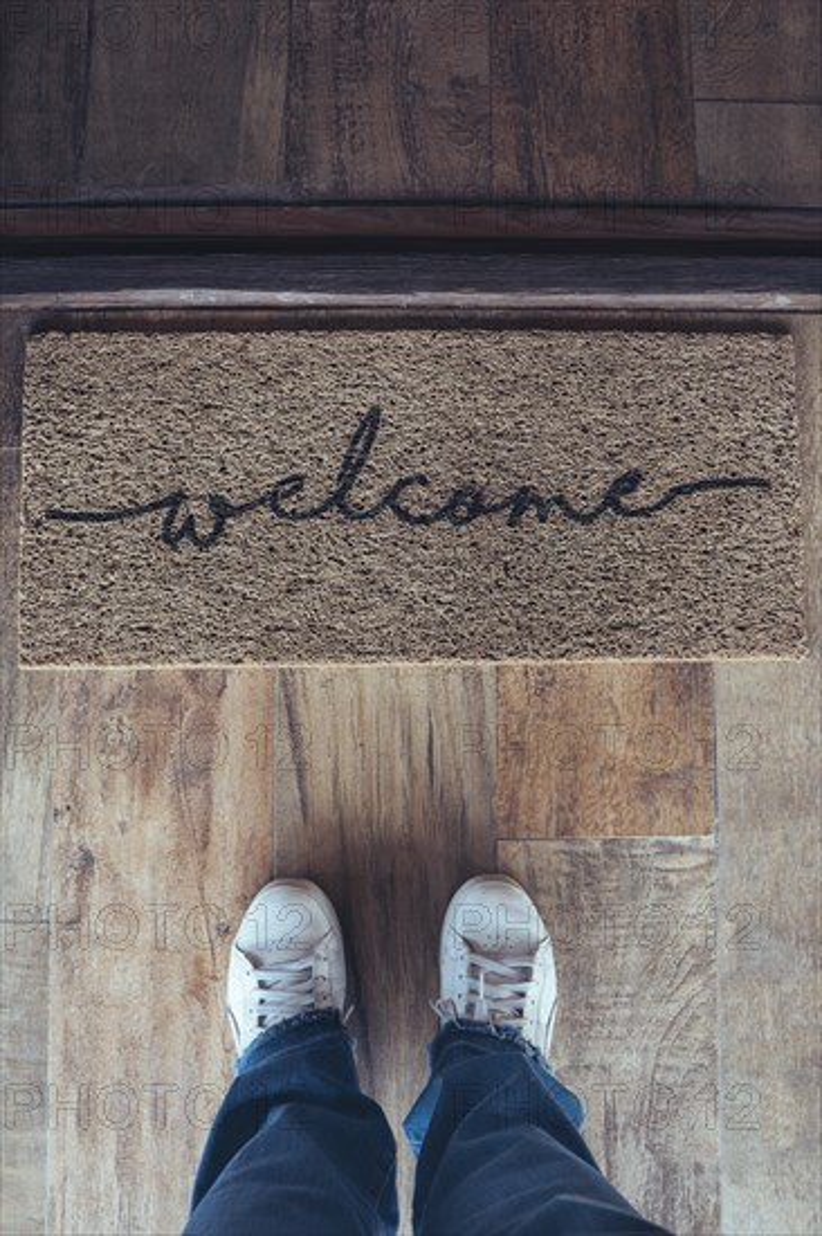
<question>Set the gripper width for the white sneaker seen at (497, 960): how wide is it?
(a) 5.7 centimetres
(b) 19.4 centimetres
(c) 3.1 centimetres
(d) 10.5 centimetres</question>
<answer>(d) 10.5 centimetres</answer>
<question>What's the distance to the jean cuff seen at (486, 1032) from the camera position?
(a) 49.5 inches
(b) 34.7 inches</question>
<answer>(a) 49.5 inches</answer>
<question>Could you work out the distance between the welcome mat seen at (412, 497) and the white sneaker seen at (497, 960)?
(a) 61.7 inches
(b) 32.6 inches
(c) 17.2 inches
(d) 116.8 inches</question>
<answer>(c) 17.2 inches</answer>
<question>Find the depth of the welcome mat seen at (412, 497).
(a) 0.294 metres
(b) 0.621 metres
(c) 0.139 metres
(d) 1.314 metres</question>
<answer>(d) 1.314 metres</answer>
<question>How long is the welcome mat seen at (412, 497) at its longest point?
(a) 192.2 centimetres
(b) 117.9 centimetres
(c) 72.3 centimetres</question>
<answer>(c) 72.3 centimetres</answer>
